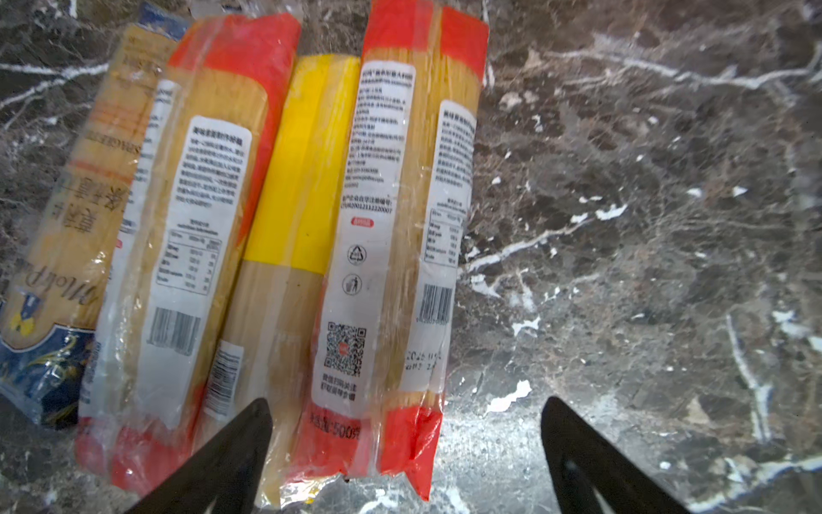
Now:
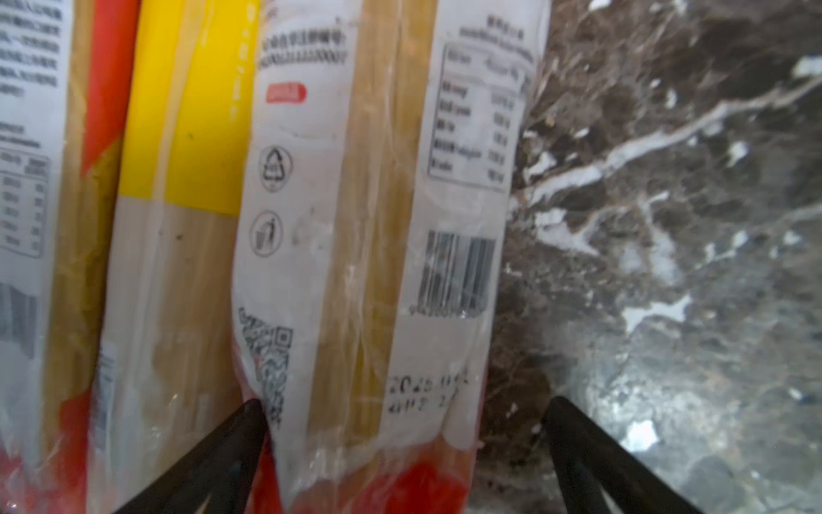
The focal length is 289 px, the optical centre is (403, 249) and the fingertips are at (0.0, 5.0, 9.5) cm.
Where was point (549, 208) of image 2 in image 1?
[477, 273]
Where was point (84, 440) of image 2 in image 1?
[199, 411]
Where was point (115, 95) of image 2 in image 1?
[252, 210]
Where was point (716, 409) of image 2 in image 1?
[553, 371]
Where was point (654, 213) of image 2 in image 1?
[522, 277]
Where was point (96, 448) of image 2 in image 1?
[213, 413]
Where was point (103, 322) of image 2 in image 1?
[222, 335]
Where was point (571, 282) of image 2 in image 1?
[489, 310]
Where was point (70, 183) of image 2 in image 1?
[228, 254]
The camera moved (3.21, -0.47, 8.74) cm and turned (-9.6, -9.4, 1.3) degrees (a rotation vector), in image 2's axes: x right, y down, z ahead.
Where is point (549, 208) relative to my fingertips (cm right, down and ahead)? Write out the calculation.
Same point in image 1: (477, 273)
Lens distortion: small
Corrected for the turn = (477, 273) rotated by (9.6, 9.4, -1.3) degrees = (530, 222)
Parallax in x = 530 − 549 = -19 px
Pixels from centre = 530 − 403 = 127 px
Depth = (focal length × move right − pixels from centre × move ahead) / parallax = (289 × 3.21 − 127 × 8.74) / (-19) = (927.69 − 1109.98) / (-19) = -182.29 / (-19) = 9.6 cm
Right of the camera = (x − centre x) × depth / focal length = (549 − 403) × 9.6 / 289 = 4.8 cm
Down from the camera = (y − centre y) × depth / focal length = (208 − 249) × 9.6 / 289 = -1.4 cm
Offset = (right, down, depth) − fingertips = (4.8, -1.4, 9.6) − (0.0, 5.0, 9.5) = (4.8, -6.4, 0.1) cm
Between the fingers? no
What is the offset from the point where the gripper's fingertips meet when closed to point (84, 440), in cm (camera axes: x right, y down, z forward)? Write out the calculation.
Same point in image 1: (199, 411)
Lens distortion: small
Corrected for the turn = (199, 411) rotated by (9.6, 9.4, -1.3) degrees = (277, 345)
Parallax in x = 277 − 84 = 193 px
Pixels from centre = 277 − 403 = -126 px
Depth = (focal length × move right − pixels from centre × move ahead) / parallax = (289 × 3.21 − (-126) × 8.74) / 193 = (927.69 − (-1101.24)) / 193 = 2028.93 / 193 = 10.5 cm
Right of the camera ≈ -11.7 cm
Down from the camera ≈ 6.6 cm
Offset = (right, down, depth) − fingertips = (-11.7, 6.6, 10.5) − (0.0, 5.0, 9.5) = (-11.7, 1.6, 1.0) cm
Between the fingers? no
